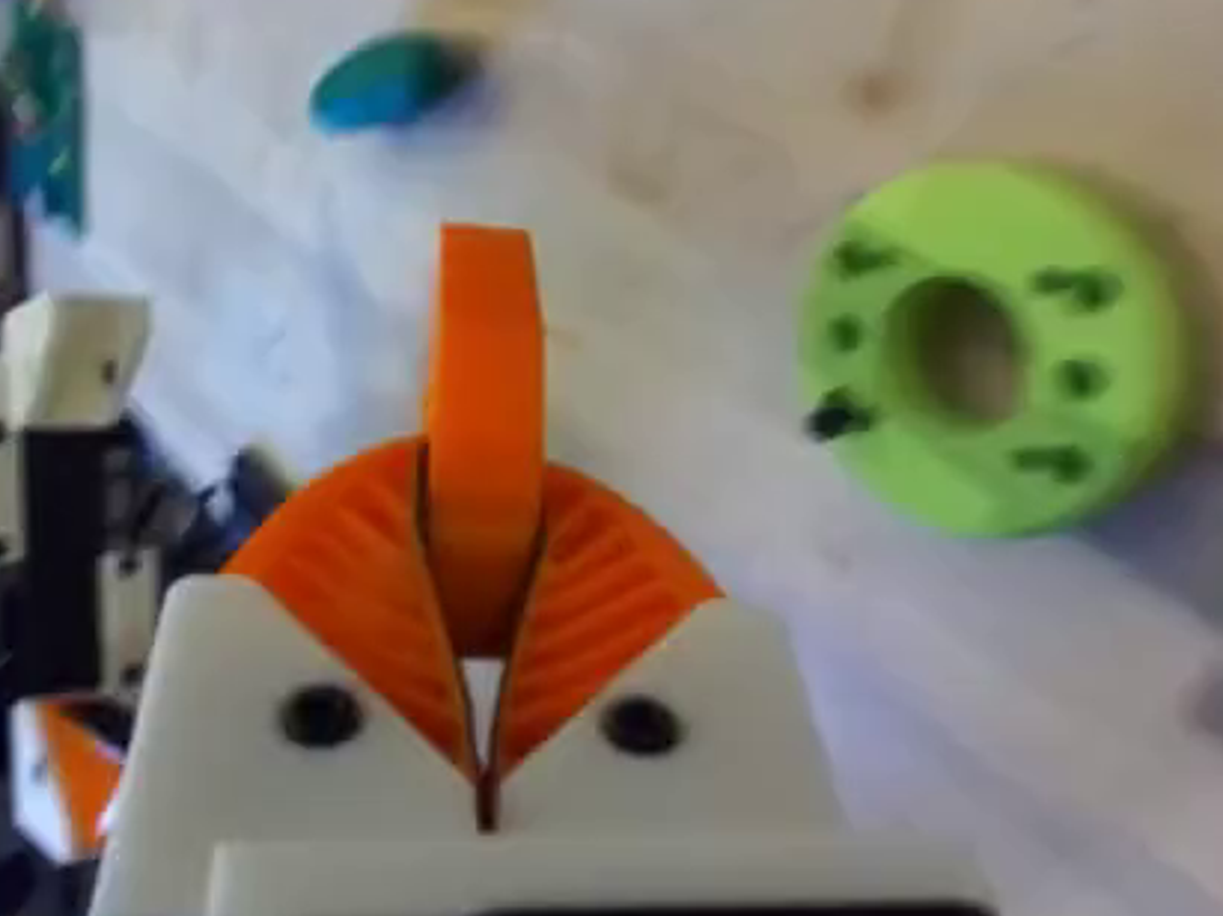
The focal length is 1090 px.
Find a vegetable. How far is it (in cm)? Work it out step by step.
Position in the image: (388, 81)
Edges: (386, 35), (397, 127)
Span in pixels = √((397 - 386)² + (127 - 35)²) = 93 px
Actual span ≈ 3.4 cm
Distance from the camera = focal length · actual span / span in pixels = 1090 · 3.4 / 93 = 39.8 cm
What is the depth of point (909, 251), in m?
0.257
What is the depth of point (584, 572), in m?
0.147
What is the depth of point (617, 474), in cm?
38.0
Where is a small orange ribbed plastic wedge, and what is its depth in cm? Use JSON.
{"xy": [483, 388], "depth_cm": 16.0}
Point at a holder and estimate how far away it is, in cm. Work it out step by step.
Position in the image: (69, 355)
Edges: (4, 361), (141, 361)
Span in pixels = 141 - 4 = 137 px
Actual span ≈ 4.6 cm
Distance from the camera = focal length · actual span / span in pixels = 1090 · 4.6 / 137 = 36.6 cm
